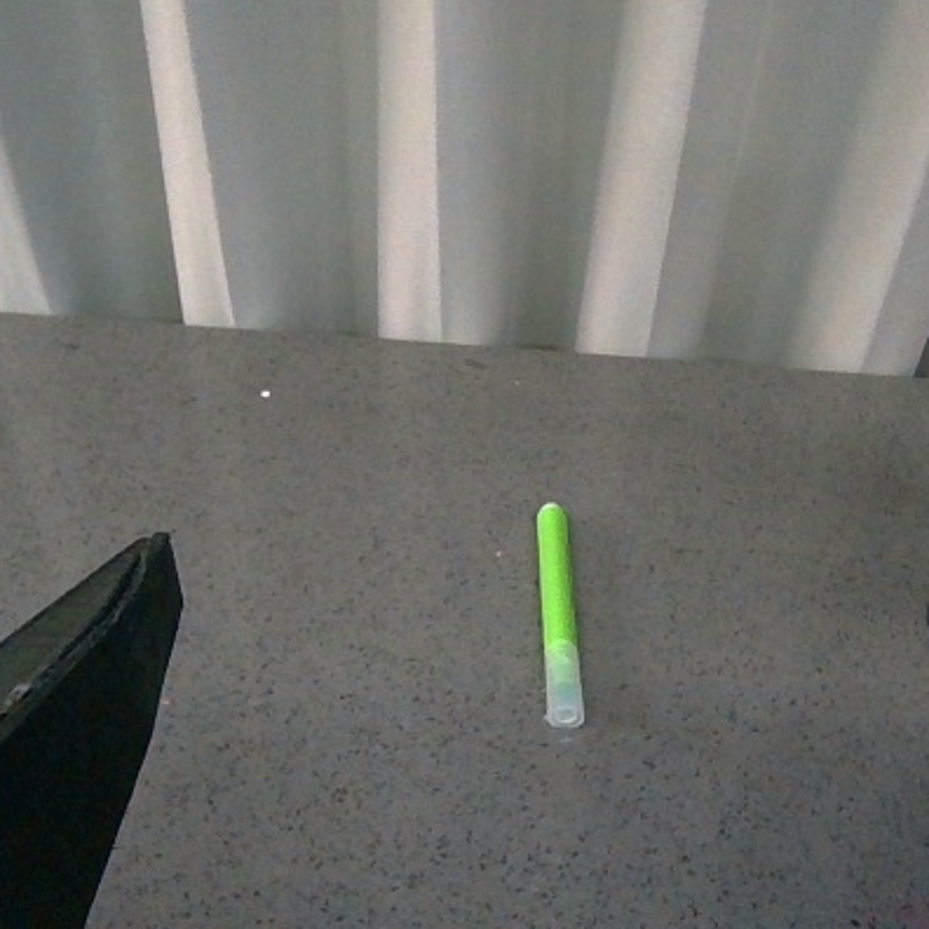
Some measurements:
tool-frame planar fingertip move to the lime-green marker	right 3.8 centimetres; down 24.7 centimetres
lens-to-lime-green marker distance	44.1 centimetres
